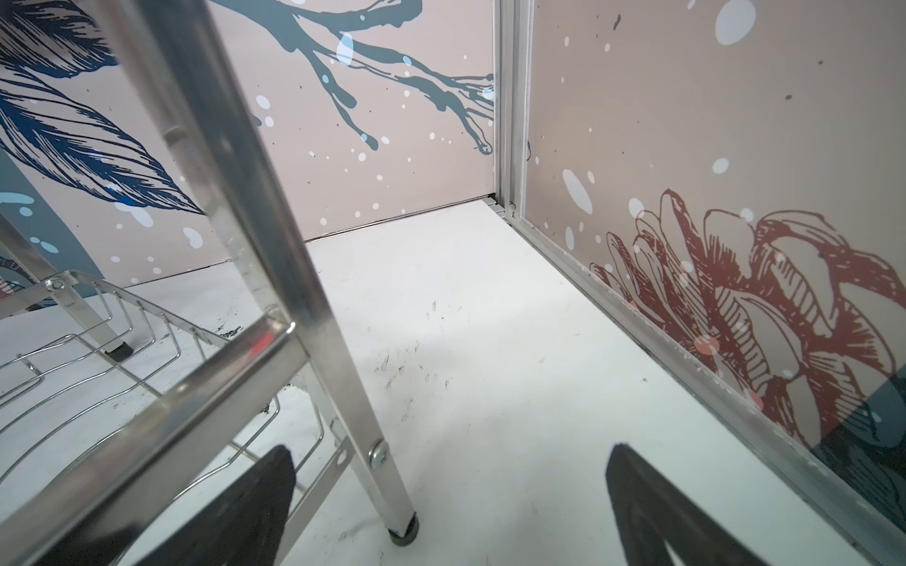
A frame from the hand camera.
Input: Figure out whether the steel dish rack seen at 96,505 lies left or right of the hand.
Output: left
